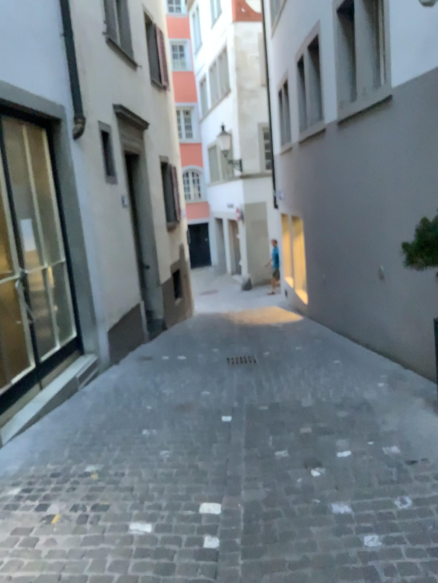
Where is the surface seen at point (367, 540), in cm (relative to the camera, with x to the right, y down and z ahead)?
(66, 113, 217)

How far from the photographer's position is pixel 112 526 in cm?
244

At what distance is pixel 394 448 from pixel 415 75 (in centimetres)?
318

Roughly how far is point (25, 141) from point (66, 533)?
11.6 ft

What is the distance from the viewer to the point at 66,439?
12.0ft

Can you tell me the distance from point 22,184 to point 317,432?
3338 millimetres

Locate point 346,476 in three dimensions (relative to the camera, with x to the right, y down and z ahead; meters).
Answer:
(0.73, 1.09, 2.80)

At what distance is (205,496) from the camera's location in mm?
2701

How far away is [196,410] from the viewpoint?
4230 mm

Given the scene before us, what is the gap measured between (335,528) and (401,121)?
12.1 feet

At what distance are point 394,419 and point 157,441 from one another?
1738 millimetres

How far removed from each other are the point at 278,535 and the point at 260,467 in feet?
2.45

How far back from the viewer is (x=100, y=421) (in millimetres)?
4023

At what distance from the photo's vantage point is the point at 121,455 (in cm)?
332

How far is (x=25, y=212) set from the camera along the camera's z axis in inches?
179

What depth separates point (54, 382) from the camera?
4.85 m

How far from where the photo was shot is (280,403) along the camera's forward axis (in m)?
4.29

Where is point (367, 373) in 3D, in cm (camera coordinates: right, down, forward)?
(148, 88, 490)
